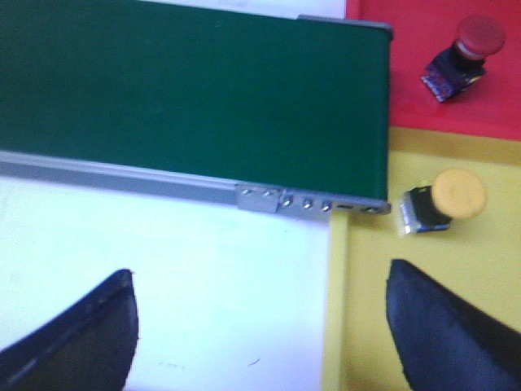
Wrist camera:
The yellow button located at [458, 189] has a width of 3.7 cm.
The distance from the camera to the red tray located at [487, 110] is 38.2 cm.
